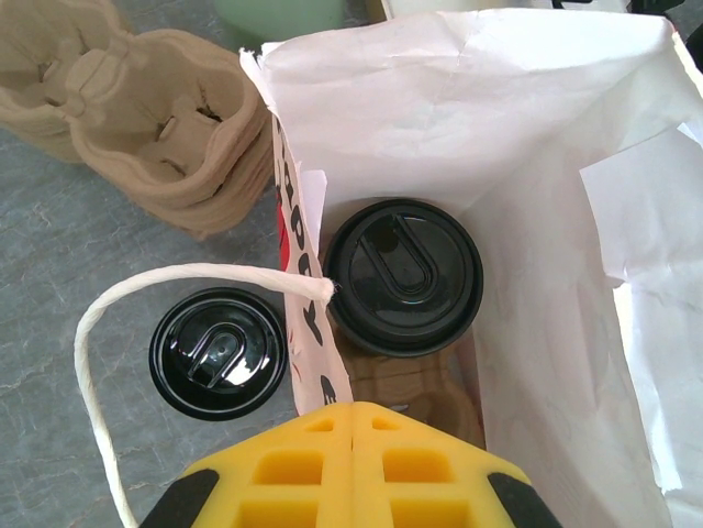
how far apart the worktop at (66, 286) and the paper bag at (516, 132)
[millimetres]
About 351 millimeters
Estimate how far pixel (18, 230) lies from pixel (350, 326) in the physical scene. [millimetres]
About 308 millimeters
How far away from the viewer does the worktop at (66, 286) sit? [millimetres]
About 349 millimeters
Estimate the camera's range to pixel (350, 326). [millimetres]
About 228 millimeters
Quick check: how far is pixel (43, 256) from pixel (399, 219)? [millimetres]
About 302 millimeters
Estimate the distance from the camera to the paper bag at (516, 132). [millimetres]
About 190 millimeters
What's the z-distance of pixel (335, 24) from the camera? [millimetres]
About 347 millimeters
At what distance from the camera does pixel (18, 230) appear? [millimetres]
About 354 millimeters
